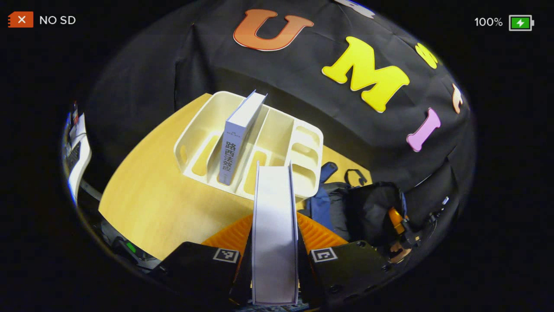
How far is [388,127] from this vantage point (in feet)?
1.629

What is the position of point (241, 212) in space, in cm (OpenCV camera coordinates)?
(-9.4, 16.9, 33.5)

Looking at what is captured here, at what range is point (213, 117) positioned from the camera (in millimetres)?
385

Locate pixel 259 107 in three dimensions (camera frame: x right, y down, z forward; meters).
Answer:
(-0.039, -0.136, 0.306)

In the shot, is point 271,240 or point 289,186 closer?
point 271,240

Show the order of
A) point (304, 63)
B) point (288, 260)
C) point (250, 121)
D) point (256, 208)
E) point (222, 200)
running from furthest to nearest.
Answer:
point (304, 63)
point (222, 200)
point (250, 121)
point (256, 208)
point (288, 260)

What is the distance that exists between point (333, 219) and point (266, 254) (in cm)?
40.9

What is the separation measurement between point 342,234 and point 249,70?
813 millimetres

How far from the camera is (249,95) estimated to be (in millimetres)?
299

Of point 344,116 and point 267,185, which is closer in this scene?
point 267,185

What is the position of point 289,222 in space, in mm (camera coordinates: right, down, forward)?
(11, 65, 108)

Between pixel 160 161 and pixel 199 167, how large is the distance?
0.473ft

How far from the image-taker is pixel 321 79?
17.56 inches

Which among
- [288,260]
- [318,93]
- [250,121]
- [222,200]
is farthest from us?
[318,93]

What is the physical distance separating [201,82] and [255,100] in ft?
1.677

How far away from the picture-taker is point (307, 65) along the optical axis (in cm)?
41.0

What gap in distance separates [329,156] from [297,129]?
1.136ft

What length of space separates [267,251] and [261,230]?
0.073 ft

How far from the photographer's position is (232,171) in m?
0.313

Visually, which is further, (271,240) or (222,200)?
(222,200)

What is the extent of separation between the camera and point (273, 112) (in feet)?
1.255

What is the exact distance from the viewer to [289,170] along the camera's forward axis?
151 mm

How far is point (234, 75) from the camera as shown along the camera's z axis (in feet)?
1.600
